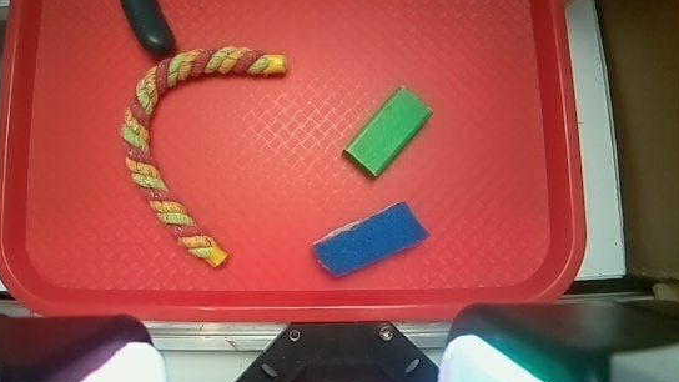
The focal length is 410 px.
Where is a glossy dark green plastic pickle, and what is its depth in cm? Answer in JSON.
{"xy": [146, 9], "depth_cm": 29.3}
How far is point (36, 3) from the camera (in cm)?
30.7
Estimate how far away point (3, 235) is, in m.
0.280
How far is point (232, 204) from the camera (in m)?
0.293
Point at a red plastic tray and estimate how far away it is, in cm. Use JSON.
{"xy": [292, 302], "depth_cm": 27.8}
